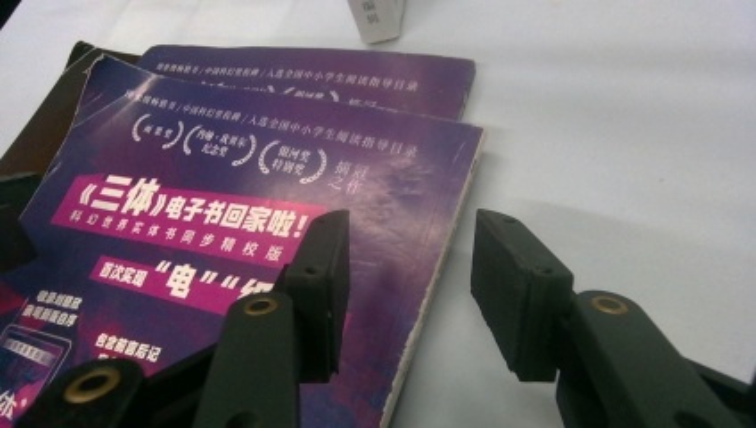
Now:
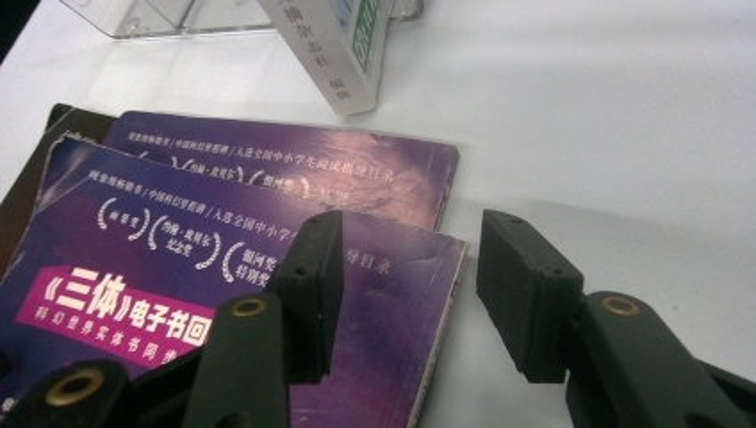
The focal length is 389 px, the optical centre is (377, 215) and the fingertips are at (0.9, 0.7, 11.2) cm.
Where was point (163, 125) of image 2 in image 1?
[192, 56]
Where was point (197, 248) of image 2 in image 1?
[232, 149]
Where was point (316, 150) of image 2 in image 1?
[345, 69]
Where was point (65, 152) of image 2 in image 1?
[103, 71]
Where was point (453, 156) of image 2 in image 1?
[471, 70]
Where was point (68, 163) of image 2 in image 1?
[105, 82]
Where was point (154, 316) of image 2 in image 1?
[190, 208]
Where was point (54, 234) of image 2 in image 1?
[89, 146]
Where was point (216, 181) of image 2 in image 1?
[250, 93]
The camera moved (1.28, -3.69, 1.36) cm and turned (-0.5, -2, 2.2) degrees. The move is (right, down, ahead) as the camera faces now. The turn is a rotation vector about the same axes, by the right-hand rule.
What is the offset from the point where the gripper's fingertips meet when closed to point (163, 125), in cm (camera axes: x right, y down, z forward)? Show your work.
Same point in image 1: (192, 56)
Lens distortion: small
Without the rotation = (192, 56) rotated by (0.5, 2, -2.2) degrees = (202, 61)
Shift in y = 61 - 125 = -64 px
Pixels from centre = 61 - 215 = -154 px
Depth = (focal length × move down - pixels from centre × move ahead) / shift = (389 × (-3.69) - (-154) × 1.36) / (-64) = (-1435.41 - (-209.44)) / (-64) = -1225.97 / (-64) = 19.2 cm
Right of the camera = (x - centre x) × depth / focal length = (163 - 377) × 19.2 / 389 = -10.6 cm
Down from the camera = (y - centre y) × depth / focal length = (125 - 215) × 19.2 / 389 = -4.4 cm
From the fingertips = (right, down, depth) - fingertips = (-10.6, -4.4, 19.2) - (0.9, 0.7, 11.2) = (-11.5, -5.1, 8.0) cm
Would the fingertips close on that exact spot? no
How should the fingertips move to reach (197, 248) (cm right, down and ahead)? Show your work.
Same point in image 1: (232, 149)
Lens distortion: small
Without the rotation = (232, 149) rotated by (0.5, 2, -2.2) degrees = (245, 152)
Shift in y = 152 - 248 = -96 px
Pixels from centre = 152 - 215 = -63 px
Depth = (focal length × move down - pixels from centre × move ahead) / shift = (389 × (-3.69) - (-63) × 1.36) / (-96) = (-1435.41 - (-85.68)) / (-96) = -1349.73 / (-96) = 14.1 cm
Right of the camera = (x - centre x) × depth / focal length = (197 - 377) × 14.1 / 389 = -6.5 cm
Down from the camera = (y - centre y) × depth / focal length = (248 - 215) × 14.1 / 389 = 1.2 cm
From the fingertips = (right, down, depth) - fingertips = (-6.5, 1.2, 14.1) - (0.9, 0.7, 11.2) = (-7.4, 0.5, 2.9) cm
Would the fingertips close on that exact spot? no
